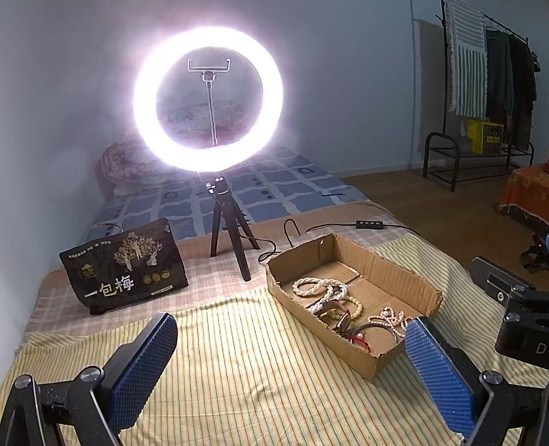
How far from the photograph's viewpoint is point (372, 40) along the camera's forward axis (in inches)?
64.42

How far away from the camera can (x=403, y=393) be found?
28.3cm

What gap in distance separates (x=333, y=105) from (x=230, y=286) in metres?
1.67

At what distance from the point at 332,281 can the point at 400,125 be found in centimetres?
199.0

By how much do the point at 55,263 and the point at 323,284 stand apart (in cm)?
75.6

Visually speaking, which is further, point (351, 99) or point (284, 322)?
point (351, 99)

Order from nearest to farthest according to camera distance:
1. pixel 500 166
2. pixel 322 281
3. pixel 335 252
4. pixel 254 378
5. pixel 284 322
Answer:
1. pixel 254 378
2. pixel 284 322
3. pixel 322 281
4. pixel 335 252
5. pixel 500 166

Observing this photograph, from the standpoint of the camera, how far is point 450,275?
1.535 feet

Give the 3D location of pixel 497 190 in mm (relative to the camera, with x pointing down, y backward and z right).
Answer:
(-291, -1687, 1773)

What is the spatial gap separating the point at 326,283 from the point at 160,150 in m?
0.37

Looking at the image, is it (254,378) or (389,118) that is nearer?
(254,378)

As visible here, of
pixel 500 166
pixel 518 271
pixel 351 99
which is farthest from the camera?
pixel 500 166

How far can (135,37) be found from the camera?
48.51 inches

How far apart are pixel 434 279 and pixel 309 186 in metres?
0.65

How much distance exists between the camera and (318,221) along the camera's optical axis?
72.9 cm

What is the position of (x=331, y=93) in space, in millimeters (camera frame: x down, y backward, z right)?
(-904, -1761, 386)

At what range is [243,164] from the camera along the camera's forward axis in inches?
53.87

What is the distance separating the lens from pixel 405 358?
1.093ft

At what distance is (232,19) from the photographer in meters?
1.37

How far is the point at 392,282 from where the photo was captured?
1.457 feet

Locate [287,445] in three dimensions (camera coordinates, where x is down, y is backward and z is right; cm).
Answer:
(25.7, -24.7, 1.1)

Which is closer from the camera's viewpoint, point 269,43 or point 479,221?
point 479,221

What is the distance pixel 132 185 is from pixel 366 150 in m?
1.66
